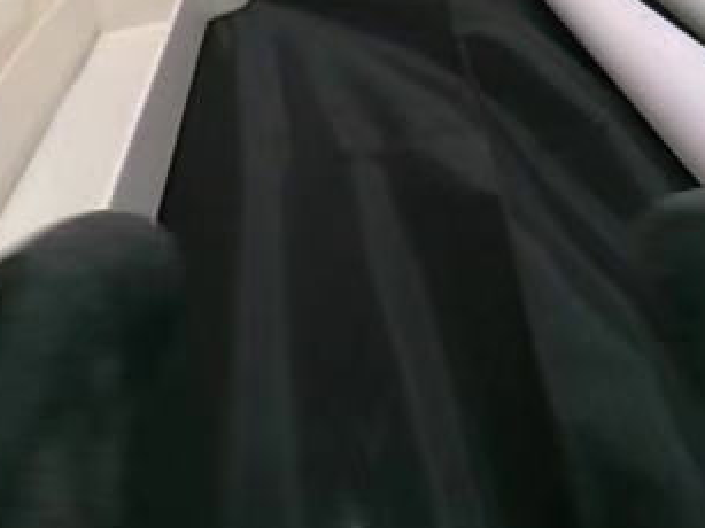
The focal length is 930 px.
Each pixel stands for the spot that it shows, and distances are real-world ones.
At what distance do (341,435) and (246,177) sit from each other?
0.130 m

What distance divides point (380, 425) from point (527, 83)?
0.202 meters

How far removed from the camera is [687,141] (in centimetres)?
29.5

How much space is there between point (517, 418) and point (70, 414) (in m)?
0.139

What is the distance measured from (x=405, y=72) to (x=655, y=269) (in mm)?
291

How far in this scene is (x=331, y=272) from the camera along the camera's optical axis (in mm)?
253

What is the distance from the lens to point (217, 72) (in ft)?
1.267

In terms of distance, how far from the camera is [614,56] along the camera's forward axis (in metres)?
0.354

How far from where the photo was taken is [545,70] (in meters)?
0.371

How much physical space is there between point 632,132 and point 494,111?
0.162ft

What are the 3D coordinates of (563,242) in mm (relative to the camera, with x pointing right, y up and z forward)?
(59, 7, 261)

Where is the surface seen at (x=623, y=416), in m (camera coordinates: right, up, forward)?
(0.054, -0.030, 0.193)

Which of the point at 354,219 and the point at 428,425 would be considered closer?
the point at 428,425

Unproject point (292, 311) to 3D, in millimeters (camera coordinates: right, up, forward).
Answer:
(-15, -11, 238)

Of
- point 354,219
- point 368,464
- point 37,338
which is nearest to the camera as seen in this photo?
point 37,338

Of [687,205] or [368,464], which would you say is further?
[368,464]

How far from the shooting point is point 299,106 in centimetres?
35.5

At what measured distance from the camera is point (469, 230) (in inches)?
10.51

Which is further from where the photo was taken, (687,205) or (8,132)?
(8,132)

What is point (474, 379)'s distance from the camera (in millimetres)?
209

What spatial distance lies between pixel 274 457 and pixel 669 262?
0.116 metres

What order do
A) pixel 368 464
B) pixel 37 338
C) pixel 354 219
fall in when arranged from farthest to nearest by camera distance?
pixel 354 219 → pixel 368 464 → pixel 37 338

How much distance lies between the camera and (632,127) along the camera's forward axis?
327mm
